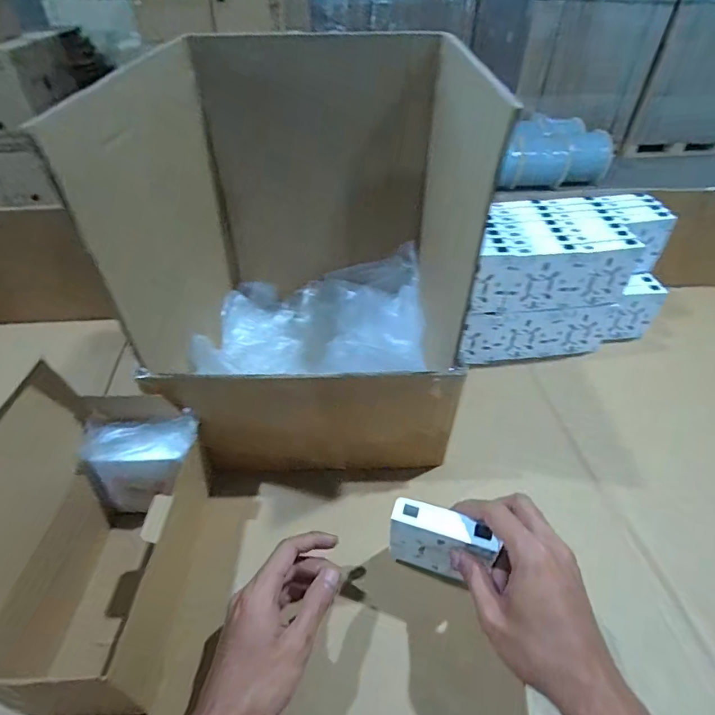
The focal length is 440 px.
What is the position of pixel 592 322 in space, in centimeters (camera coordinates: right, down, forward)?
(33.5, -5.0, 62.2)

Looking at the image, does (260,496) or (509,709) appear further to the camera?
(260,496)

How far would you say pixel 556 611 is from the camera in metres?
0.275

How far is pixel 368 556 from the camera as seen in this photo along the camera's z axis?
0.428 metres

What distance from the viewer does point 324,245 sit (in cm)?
63.1

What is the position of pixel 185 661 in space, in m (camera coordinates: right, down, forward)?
(-0.141, 0.249, 0.358)

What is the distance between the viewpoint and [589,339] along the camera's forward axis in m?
0.644

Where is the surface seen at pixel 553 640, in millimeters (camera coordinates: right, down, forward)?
(121, 174, 270)

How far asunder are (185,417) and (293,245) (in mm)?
309

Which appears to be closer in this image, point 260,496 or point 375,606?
point 375,606

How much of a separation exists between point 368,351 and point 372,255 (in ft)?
0.567

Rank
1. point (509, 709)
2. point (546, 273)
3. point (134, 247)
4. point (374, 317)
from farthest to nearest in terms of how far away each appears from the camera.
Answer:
point (374, 317) > point (546, 273) > point (134, 247) > point (509, 709)

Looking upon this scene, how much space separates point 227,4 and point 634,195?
2.294 meters

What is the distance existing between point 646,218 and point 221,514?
66.9 cm

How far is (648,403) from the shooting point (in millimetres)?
591

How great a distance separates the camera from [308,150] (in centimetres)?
54.7

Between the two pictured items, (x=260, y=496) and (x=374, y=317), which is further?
(x=374, y=317)

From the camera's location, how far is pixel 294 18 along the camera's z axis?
86.34 inches

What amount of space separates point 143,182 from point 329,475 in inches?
13.80

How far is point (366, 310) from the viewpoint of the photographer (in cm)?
63.3

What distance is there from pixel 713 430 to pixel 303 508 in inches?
20.91

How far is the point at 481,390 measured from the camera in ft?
1.855

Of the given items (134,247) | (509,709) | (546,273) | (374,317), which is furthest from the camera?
(374,317)
